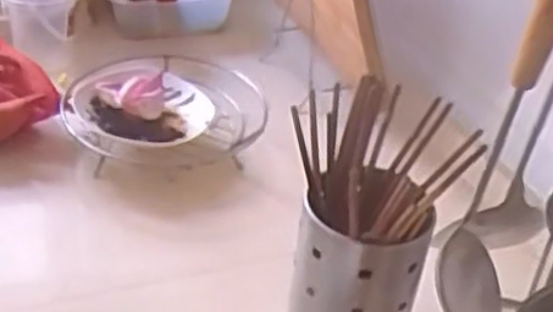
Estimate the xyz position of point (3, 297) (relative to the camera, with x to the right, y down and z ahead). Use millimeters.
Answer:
(-255, 133, 748)

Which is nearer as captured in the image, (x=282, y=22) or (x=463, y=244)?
(x=463, y=244)

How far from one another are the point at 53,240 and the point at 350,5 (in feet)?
1.31

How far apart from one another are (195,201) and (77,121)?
171mm

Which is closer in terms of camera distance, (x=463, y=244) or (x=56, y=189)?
(x=463, y=244)

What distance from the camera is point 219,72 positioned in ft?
3.29

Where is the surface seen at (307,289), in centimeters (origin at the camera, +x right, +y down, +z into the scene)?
(2.3, 10.4, 66.0)

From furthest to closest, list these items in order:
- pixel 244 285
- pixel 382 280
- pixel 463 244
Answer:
pixel 244 285 → pixel 463 244 → pixel 382 280

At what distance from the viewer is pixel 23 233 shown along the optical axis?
2.675ft

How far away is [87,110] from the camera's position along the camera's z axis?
0.93 meters

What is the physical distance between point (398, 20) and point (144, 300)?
0.58m

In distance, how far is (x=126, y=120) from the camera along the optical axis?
0.94 m

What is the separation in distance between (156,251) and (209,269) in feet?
0.18

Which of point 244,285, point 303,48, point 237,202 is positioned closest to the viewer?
point 244,285

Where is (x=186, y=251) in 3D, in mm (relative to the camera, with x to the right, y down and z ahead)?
(-90, 95, 815)

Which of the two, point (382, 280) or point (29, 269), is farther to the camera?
point (29, 269)

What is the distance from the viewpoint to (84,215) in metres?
0.84

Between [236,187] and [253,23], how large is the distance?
1.196 feet

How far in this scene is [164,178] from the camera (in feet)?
2.90

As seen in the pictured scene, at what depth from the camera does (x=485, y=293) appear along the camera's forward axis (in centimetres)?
71.5

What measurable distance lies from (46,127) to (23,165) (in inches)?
1.98

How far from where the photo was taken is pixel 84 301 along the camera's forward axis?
757 mm

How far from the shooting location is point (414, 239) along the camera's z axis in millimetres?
613
